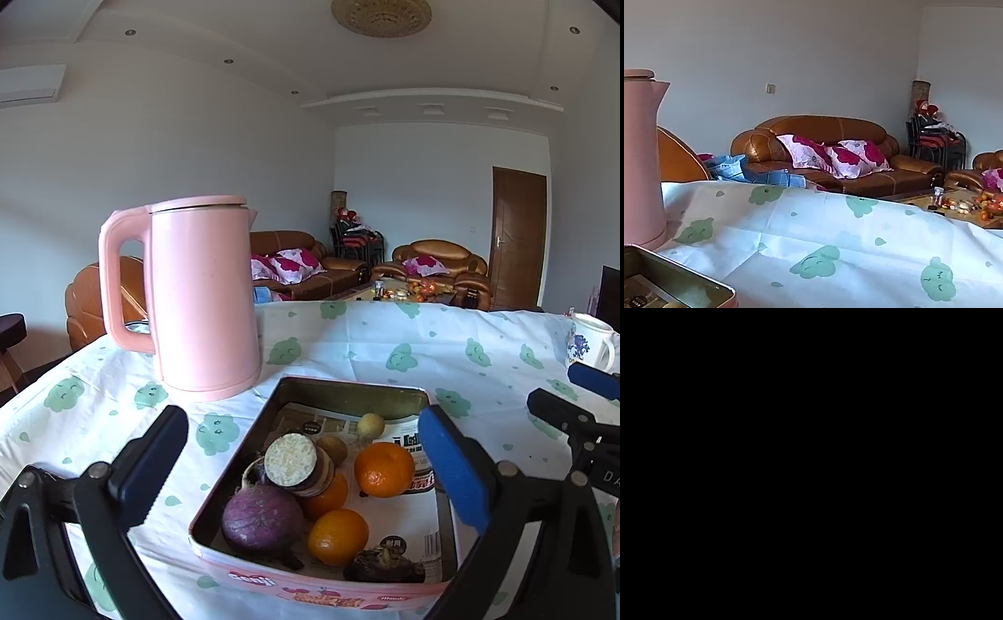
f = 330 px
From the lens, pixel x=870, y=32 is about 3.89m away.
In camera coordinates, the white cloth at x=896, y=270 has a depth of 0.36m.
Pixel x=634, y=140 appears at a camera distance of 0.35m.
From where the picture was taken, pixel x=755, y=192 is about 0.46m away.
The depth of pixel x=812, y=145 is 2.71m.
